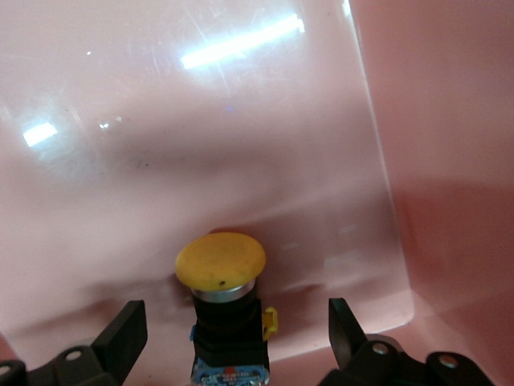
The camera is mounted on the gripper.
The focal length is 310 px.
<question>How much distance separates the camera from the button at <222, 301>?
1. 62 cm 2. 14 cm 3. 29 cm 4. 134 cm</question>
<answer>2. 14 cm</answer>
